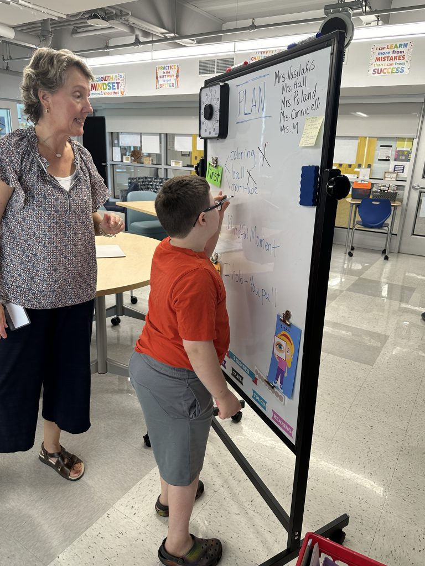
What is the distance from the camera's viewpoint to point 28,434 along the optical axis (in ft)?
5.54

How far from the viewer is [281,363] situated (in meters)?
1.28

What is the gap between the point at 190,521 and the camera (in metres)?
1.62

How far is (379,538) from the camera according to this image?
1.58 metres

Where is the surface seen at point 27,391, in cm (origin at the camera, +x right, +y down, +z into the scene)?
(-75, 44, 161)

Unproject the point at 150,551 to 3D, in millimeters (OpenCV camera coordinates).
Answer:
(-234, 1011, 1489)

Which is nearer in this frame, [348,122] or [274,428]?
[274,428]

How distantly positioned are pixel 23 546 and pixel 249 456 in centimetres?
105

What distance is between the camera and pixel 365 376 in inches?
110

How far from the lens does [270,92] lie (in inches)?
47.2

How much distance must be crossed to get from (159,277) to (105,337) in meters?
1.58

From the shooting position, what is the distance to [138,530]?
1575 millimetres

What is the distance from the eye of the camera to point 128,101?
8.27 meters

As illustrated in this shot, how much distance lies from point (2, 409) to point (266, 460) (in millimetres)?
1245

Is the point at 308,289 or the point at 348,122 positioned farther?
the point at 348,122

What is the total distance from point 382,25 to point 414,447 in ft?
13.6

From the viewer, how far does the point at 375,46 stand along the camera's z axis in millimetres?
5031

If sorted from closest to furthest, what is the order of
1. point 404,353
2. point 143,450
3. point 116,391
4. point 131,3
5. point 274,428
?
point 274,428 → point 143,450 → point 116,391 → point 404,353 → point 131,3

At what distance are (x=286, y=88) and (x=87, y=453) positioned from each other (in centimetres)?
186

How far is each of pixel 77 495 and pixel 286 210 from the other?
1513 mm

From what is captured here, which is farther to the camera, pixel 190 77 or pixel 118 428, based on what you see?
pixel 190 77

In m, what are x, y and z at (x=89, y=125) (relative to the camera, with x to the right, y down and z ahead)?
(-2.70, -3.47, 8.69)

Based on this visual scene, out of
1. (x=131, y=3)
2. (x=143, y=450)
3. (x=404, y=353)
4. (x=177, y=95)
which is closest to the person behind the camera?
(x=143, y=450)
